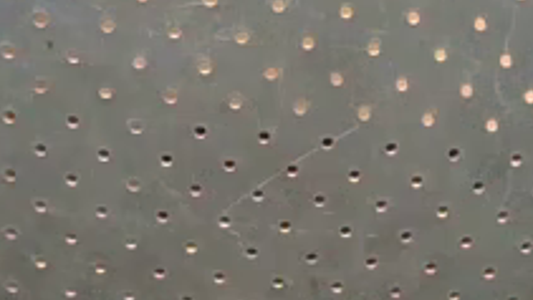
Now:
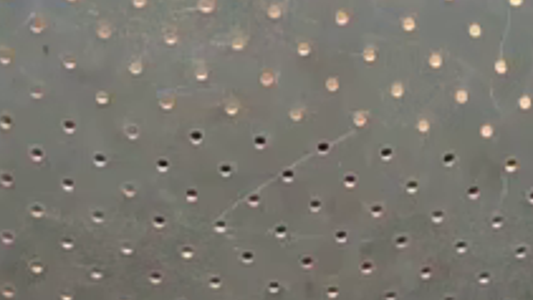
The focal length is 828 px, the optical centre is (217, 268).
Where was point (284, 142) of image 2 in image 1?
[288, 137]
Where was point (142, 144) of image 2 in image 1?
[146, 140]
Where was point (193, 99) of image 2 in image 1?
[197, 94]
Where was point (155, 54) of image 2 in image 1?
[158, 48]
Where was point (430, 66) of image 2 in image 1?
[435, 60]
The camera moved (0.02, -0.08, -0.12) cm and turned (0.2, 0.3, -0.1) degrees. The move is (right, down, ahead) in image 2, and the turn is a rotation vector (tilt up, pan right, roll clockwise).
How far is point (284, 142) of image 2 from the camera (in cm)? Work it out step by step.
In image 1: (288, 137)
Lens distortion: small
Corrected for the turn = (288, 137) rotated by (-0.2, -0.3, 0.1) degrees = (284, 140)
Disparity in y = 140 - 142 = -2 px, too small to triangulate
Depth ~ 33.6 cm
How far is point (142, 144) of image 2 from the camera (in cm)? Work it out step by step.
In image 1: (146, 140)
Lens distortion: small
Corrected for the turn = (146, 140) rotated by (-0.2, -0.3, 0.1) degrees = (142, 143)
Disparity in y = 143 - 144 = -1 px, too small to triangulate
Depth ~ 34.0 cm
